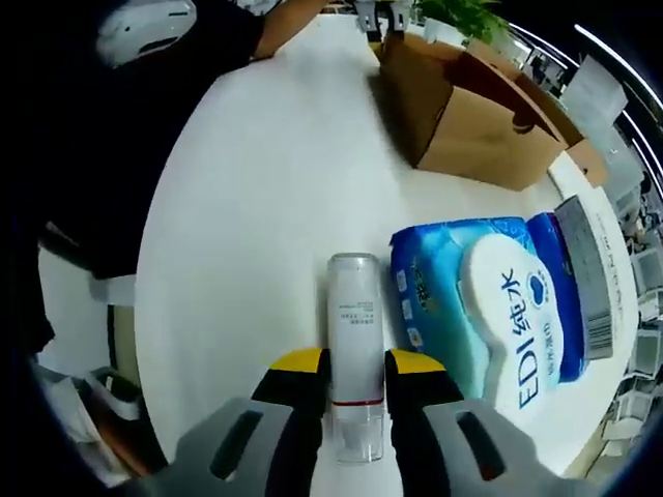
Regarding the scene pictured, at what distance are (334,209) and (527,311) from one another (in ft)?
0.50

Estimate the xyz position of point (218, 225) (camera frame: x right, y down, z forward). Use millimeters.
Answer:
(-108, -23, 157)

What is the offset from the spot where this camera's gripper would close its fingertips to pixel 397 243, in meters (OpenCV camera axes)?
(0.018, -0.061, 0.002)

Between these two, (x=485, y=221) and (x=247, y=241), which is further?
(x=247, y=241)

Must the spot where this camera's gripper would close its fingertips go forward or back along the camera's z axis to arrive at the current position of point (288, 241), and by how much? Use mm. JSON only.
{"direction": "forward", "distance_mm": 30}

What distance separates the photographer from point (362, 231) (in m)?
0.17

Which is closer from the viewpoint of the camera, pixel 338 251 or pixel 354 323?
pixel 354 323

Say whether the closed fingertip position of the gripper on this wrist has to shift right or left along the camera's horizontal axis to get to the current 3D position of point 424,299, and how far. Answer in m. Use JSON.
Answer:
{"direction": "right", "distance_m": 0.028}

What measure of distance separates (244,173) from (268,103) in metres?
0.14

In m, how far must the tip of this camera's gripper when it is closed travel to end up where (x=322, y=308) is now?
0.04

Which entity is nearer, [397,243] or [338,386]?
[338,386]

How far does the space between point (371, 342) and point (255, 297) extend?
0.279ft

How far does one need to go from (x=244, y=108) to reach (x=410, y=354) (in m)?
0.32

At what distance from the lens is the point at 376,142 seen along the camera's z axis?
0.21 meters

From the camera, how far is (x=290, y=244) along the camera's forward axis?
157 mm

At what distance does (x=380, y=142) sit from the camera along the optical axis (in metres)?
0.21

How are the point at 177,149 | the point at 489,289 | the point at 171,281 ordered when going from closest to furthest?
the point at 489,289
the point at 171,281
the point at 177,149

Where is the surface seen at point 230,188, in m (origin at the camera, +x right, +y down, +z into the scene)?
(-0.106, -0.057, 0.171)

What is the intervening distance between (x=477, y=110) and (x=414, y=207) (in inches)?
4.05

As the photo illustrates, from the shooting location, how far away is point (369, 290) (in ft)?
0.39

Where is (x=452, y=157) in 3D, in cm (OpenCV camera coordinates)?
(9.9, -9.0, 17.7)

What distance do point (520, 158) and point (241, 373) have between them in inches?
12.28

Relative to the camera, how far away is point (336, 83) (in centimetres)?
25.8

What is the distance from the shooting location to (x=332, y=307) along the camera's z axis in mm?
116

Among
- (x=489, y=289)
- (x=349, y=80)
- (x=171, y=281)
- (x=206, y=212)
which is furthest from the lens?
(x=349, y=80)

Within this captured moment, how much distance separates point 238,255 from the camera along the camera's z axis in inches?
5.90

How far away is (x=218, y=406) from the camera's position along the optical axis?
0.349ft
